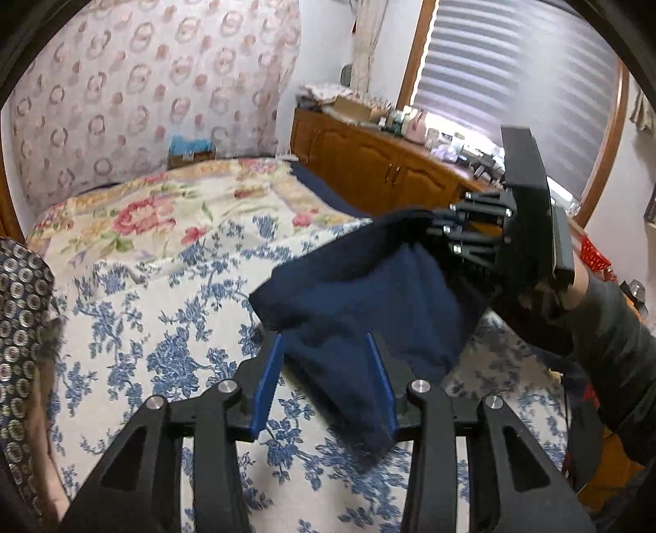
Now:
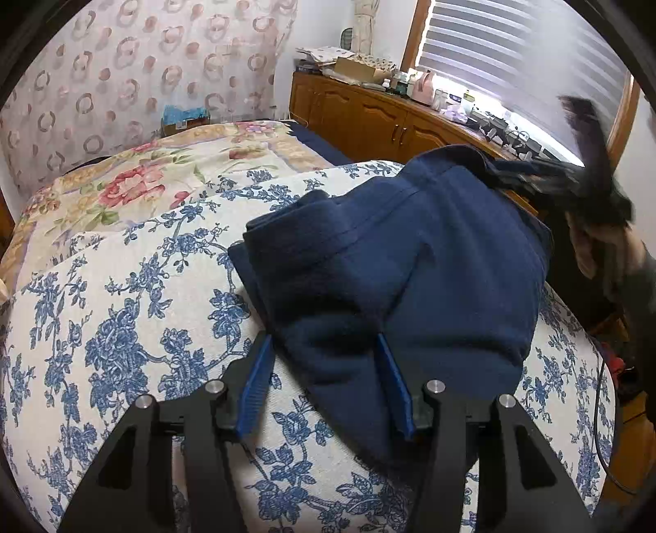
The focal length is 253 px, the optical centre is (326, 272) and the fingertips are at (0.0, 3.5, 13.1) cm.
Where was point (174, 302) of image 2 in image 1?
[214, 331]
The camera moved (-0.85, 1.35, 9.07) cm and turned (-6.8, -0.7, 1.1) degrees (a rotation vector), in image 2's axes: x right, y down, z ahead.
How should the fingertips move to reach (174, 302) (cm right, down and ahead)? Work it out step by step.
In image 1: (214, 331)
Lens distortion: too large to triangulate
Estimated depth ≈ 13.7 cm
Right of the camera ≈ -9.5 cm
Down from the camera ≈ 1.9 cm
Offset = (right, down, depth) - fingertips = (-9.5, 1.9, 13.7) - (0.0, 3.5, 13.1) = (-9.5, -1.6, 0.6) cm
Is that point where the fingertips would close? no
